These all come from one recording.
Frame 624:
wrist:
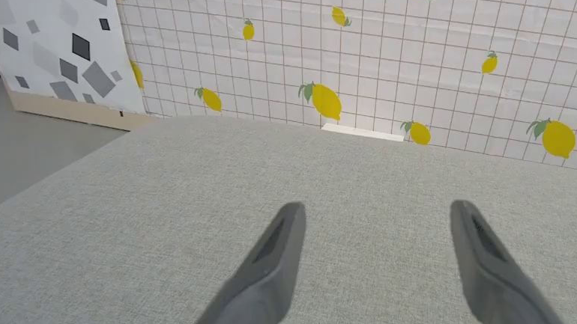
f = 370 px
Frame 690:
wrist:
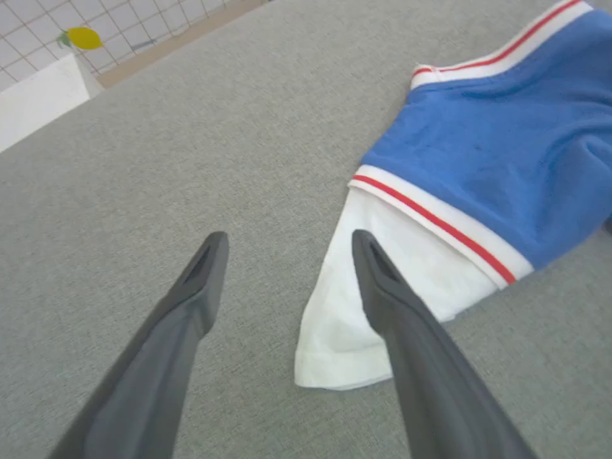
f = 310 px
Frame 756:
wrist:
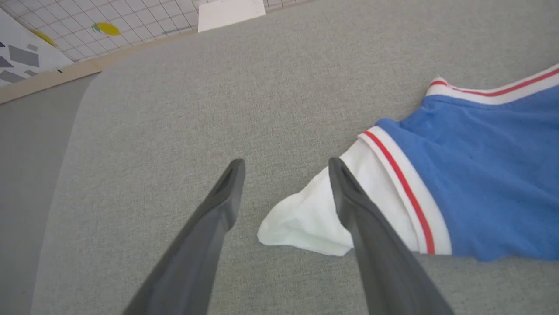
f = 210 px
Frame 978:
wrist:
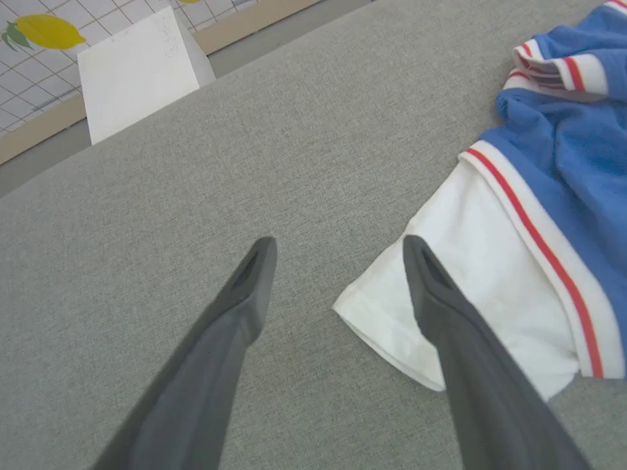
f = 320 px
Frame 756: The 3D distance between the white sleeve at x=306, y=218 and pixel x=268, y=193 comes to 1.8 inches.
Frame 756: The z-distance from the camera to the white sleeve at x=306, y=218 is 6.2 inches.
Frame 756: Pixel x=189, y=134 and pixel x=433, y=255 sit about 9.6 inches from each other.
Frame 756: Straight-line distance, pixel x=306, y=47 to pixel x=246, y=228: 8.3 inches.
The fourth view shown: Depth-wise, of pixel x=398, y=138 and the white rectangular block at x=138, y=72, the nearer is pixel x=398, y=138.
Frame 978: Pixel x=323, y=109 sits 9.3 inches from the camera.
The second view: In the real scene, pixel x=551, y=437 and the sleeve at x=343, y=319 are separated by 5.0 inches, point to point.
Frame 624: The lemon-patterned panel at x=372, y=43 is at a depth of 34.2 inches.
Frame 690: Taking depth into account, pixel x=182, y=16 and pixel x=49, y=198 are 26.4 inches apart.
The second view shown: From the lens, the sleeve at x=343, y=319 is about 6.9 inches away.
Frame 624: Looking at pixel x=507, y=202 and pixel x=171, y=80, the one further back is pixel x=171, y=80.
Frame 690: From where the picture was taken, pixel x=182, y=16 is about 27.0 inches away.
